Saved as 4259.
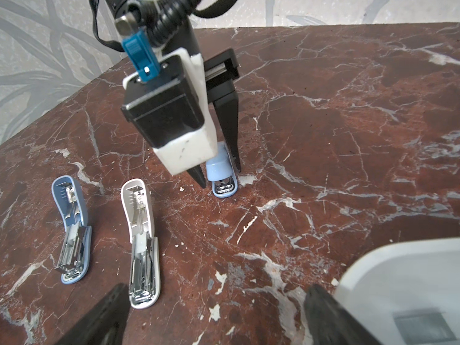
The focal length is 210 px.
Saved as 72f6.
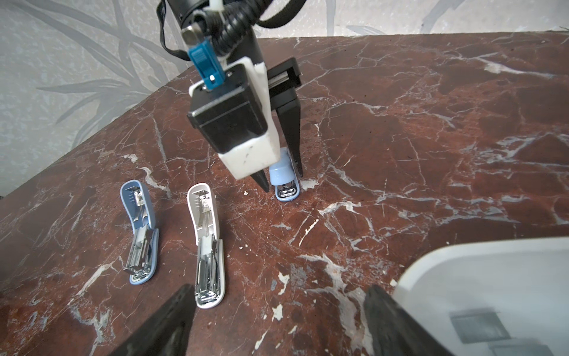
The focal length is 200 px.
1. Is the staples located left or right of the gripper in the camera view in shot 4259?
right
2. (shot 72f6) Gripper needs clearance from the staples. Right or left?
left
